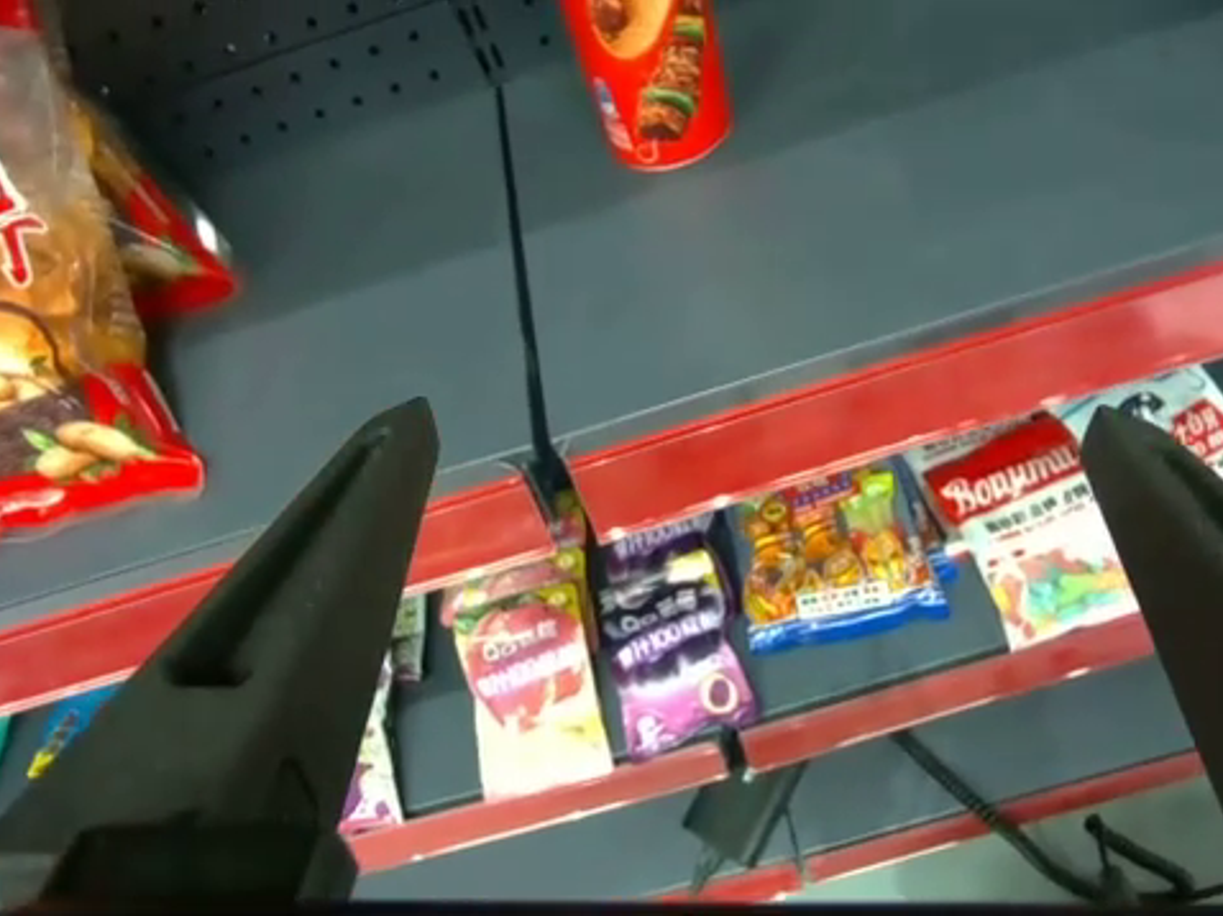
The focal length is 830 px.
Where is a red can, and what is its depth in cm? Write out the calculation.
Location: (643, 34)
Opposite edges: (588, 86), (723, 67)
Size in pixels = sqrt((723 - 588)^2 + (86 - 67)^2) = 136 px
Real size ≈ 6.4 cm
Distance = focal length * real size / size in pixels = 830 * 6.4 / 136 = 39.1 cm
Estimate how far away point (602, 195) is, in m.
0.415
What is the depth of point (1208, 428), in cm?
67.5
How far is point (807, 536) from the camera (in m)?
0.703
